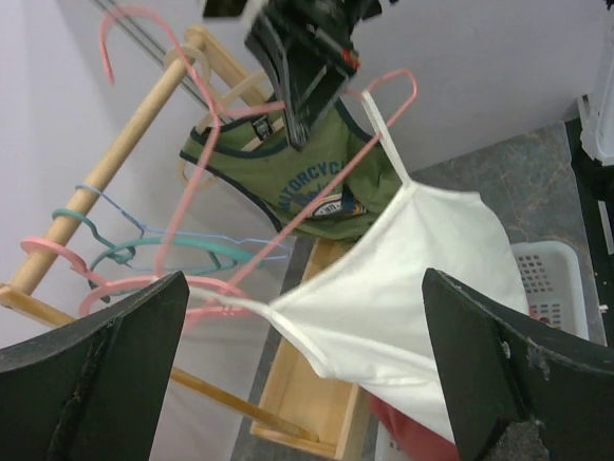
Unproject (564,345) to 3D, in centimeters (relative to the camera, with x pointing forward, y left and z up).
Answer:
(8.1, -5.1, -2.3)

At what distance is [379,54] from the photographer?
2.816 ft

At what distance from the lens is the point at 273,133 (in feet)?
2.586

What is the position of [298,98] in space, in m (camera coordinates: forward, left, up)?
(0.367, 0.007, 0.117)

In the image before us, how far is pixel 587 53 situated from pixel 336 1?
2.063 feet

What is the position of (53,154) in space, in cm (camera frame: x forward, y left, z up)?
(76.4, 47.2, 14.1)

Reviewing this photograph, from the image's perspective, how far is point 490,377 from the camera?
0.309ft

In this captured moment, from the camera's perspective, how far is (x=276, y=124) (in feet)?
2.560

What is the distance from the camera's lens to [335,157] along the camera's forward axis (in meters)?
0.794

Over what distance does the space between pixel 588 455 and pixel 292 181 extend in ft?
2.619

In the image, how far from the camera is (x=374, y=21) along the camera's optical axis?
2.640ft

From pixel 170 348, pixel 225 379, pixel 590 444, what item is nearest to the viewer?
pixel 590 444

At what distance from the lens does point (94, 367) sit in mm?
87

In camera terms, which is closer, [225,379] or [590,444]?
[590,444]

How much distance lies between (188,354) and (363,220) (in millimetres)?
470

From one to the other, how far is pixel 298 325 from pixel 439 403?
137mm

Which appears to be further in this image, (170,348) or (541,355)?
(170,348)

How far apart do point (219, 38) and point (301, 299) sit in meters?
0.721

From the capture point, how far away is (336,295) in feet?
1.263

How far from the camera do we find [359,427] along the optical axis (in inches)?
27.50

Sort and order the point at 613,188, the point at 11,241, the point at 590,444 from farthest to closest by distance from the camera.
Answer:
the point at 11,241
the point at 613,188
the point at 590,444

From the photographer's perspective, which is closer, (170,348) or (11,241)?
(170,348)

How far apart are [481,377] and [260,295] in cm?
99.2
